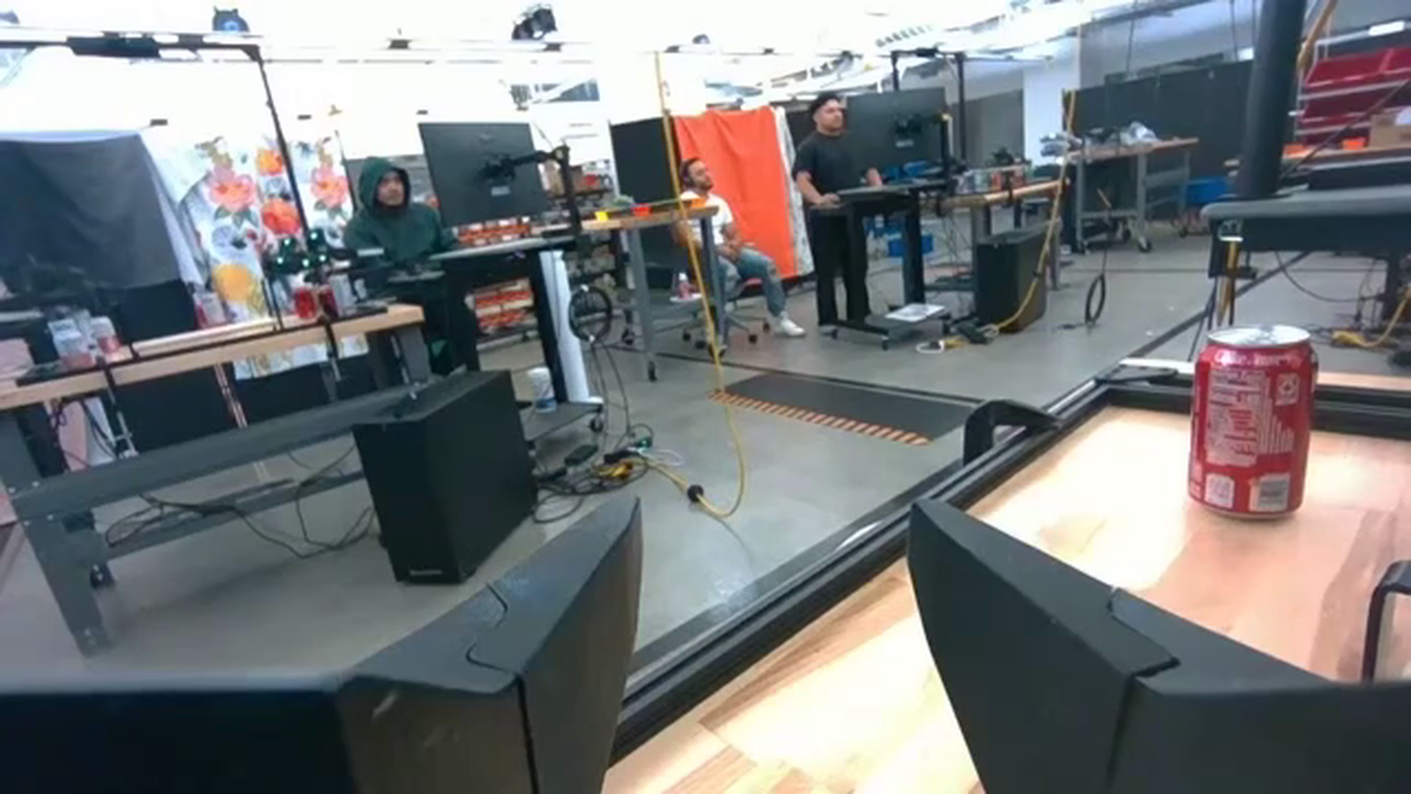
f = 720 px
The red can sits 458 millimetres from the camera.
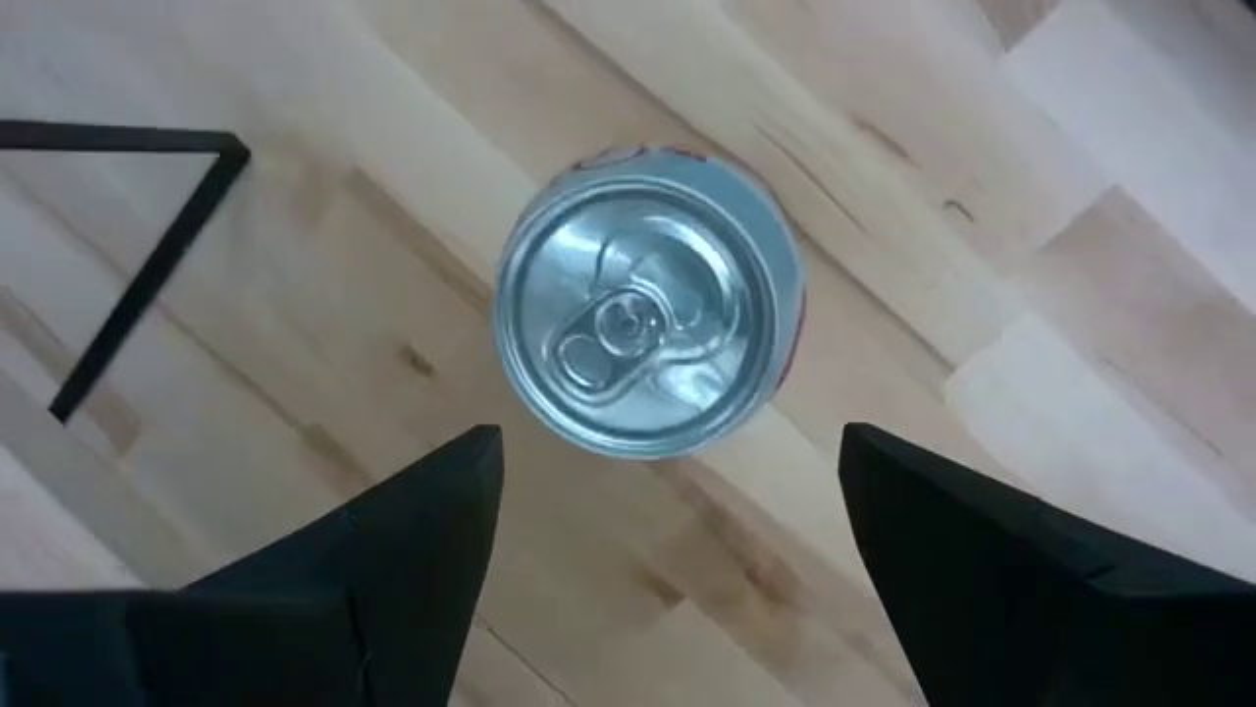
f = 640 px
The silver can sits 121 millimetres from the camera.
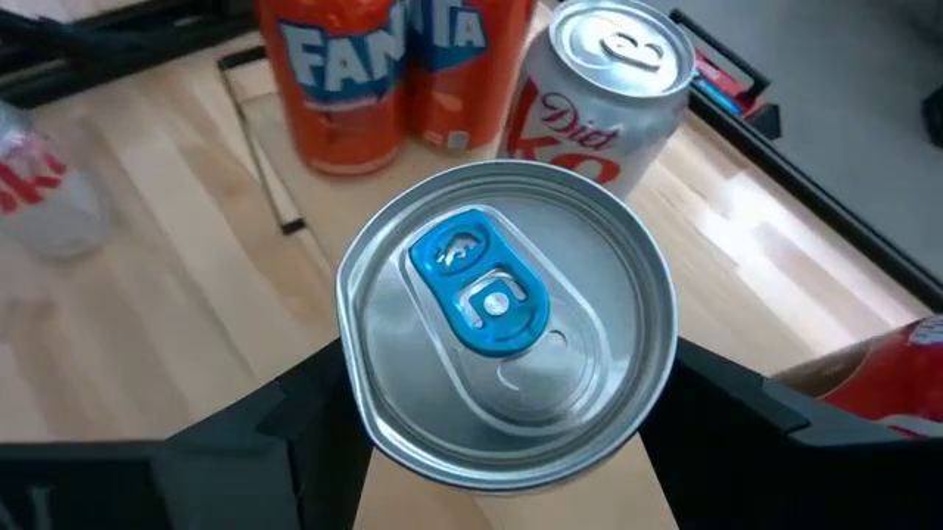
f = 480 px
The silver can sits 84 millimetres from the camera.
